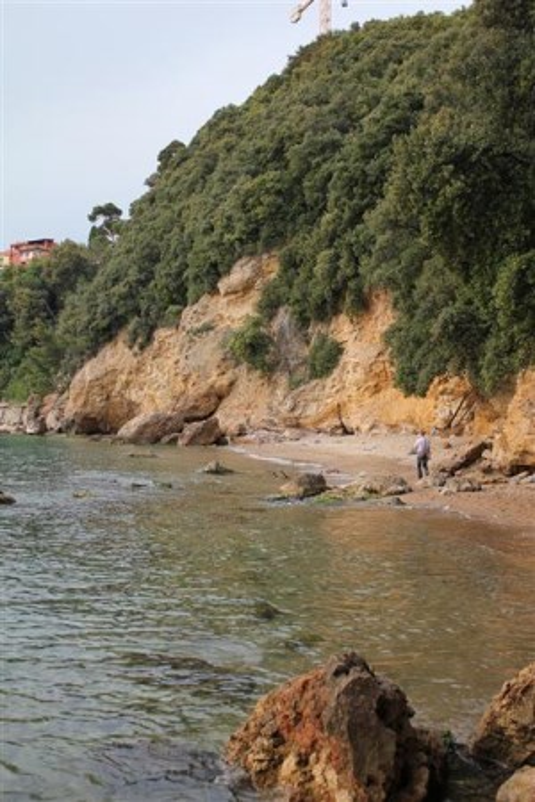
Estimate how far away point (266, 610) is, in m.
11.348
